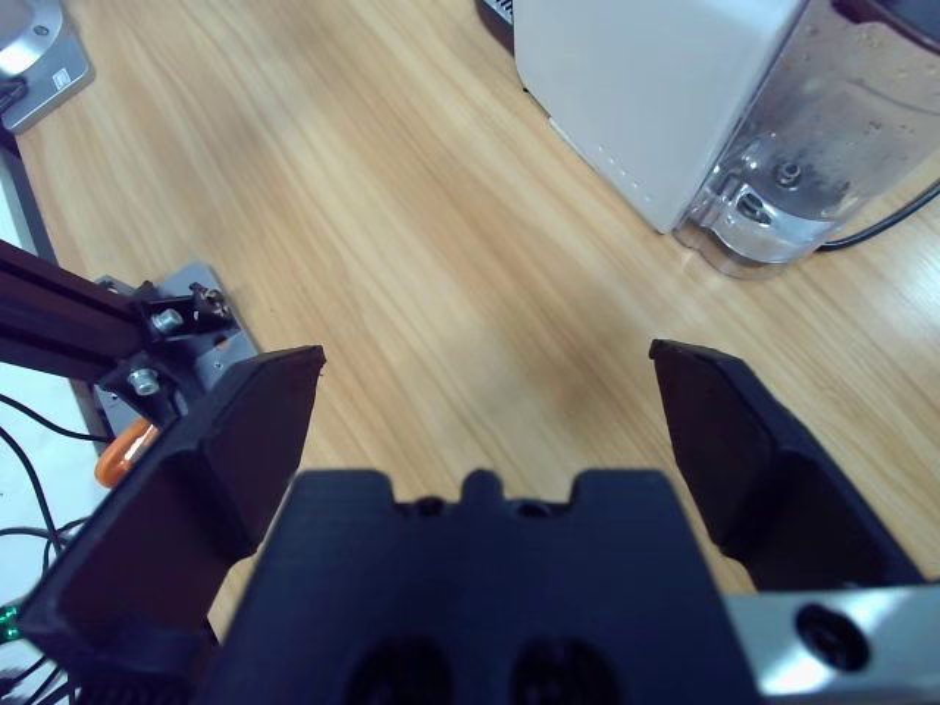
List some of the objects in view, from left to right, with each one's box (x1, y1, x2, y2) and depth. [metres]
1. silver metal device: [0, 0, 94, 134], 0.380 m
2. orange clamp handle: [94, 417, 159, 489], 0.279 m
3. white coffee machine: [486, 0, 940, 276], 0.202 m
4. silver metal device: [726, 585, 940, 705], 0.044 m

